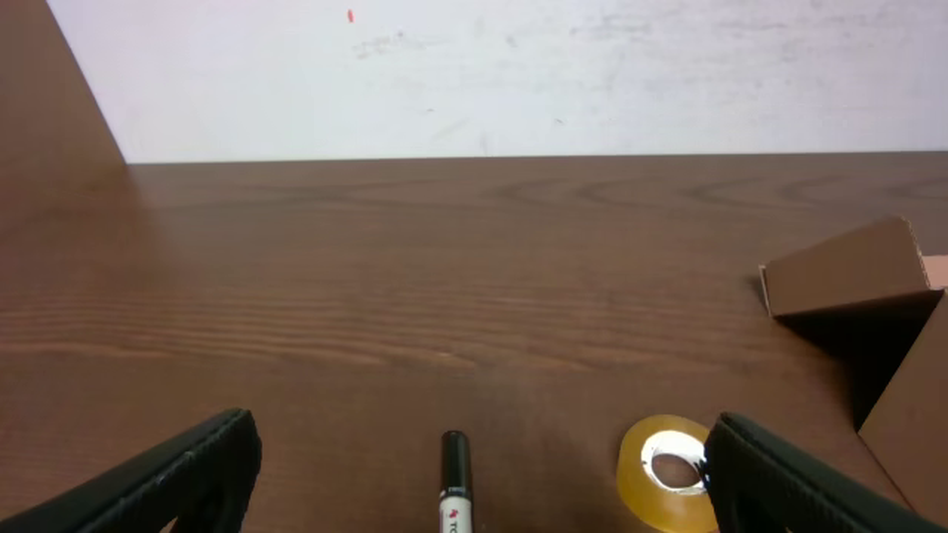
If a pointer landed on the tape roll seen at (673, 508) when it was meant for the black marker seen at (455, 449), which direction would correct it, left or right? left
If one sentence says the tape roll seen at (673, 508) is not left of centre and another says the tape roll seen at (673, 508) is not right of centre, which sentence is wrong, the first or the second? the second
